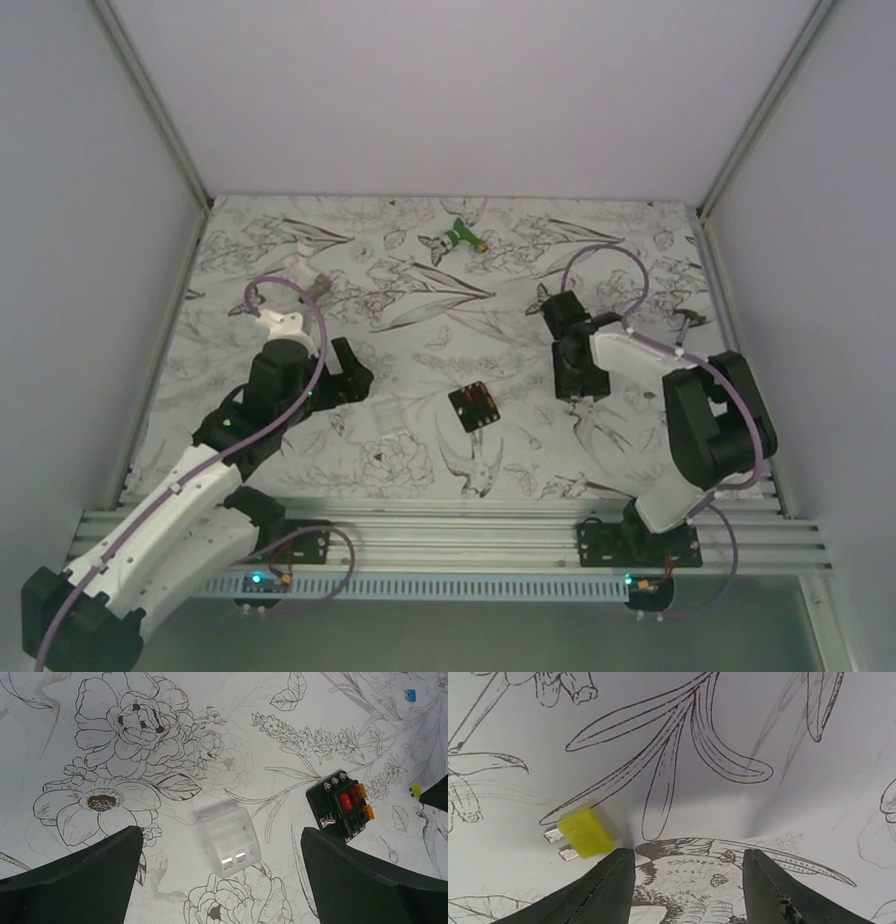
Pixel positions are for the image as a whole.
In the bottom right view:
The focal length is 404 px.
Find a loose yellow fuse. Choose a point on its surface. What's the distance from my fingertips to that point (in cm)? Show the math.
Where the fingertips would meet: pixel (679, 858), depth ≈ 14.9 cm
Loose yellow fuse: pixel (583, 834), depth ≈ 14.0 cm
Ahead = object depth - fingertip depth = 14.0 - 14.9 = -0.9 cm
Right of the fingertips ≈ -3.3 cm
Down from the fingertips ≈ -0.9 cm
Total distance = √(ahead² + right² + down²) = √((-0.9)² + (-3.3)² + (-0.9)²) = 3.5 cm
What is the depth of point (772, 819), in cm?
15.7
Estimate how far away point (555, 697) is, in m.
0.11
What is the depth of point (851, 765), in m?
0.15
